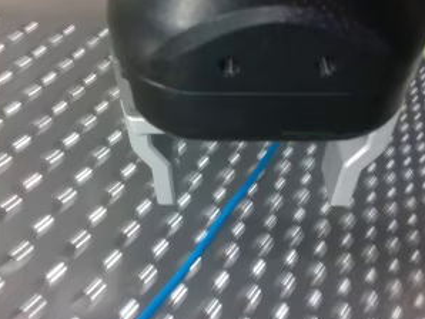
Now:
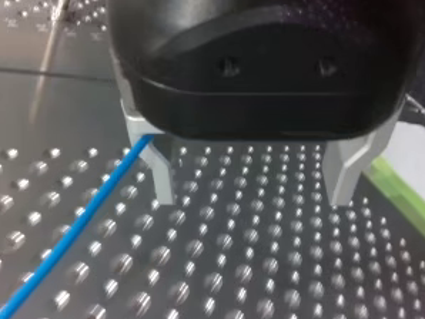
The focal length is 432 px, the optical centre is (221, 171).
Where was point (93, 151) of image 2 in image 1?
hidden
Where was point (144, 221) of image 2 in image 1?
hidden
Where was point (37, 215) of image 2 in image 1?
hidden
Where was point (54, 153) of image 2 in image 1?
hidden
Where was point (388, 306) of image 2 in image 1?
out of view
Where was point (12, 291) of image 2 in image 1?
hidden
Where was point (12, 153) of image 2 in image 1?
hidden
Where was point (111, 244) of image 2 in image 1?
hidden
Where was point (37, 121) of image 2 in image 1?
hidden
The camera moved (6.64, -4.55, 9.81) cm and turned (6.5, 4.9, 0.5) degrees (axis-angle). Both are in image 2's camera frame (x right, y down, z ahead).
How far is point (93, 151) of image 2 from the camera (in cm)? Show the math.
Match in image 1: hidden, so can't triangulate
Estimated depth ≈ 23.5 cm
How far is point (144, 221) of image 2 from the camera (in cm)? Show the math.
Match in image 1: hidden, so can't triangulate
Estimated depth ≈ 21.3 cm
